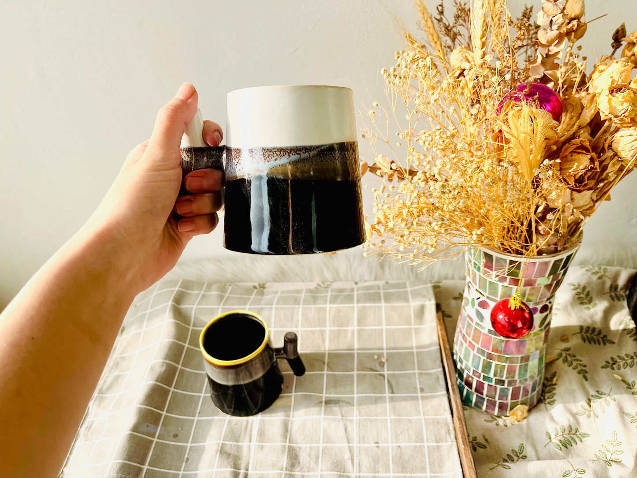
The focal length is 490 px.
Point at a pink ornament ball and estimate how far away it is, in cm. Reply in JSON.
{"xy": [535, 98], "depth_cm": 42.6}
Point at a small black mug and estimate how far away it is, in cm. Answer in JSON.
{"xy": [245, 363], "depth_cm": 57.4}
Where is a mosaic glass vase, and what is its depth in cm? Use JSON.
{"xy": [497, 353], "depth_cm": 59.2}
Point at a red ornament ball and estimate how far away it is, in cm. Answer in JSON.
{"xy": [512, 319], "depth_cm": 54.1}
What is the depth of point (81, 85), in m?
0.721
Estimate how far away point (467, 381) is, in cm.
64.1
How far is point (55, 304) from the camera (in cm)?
43.4
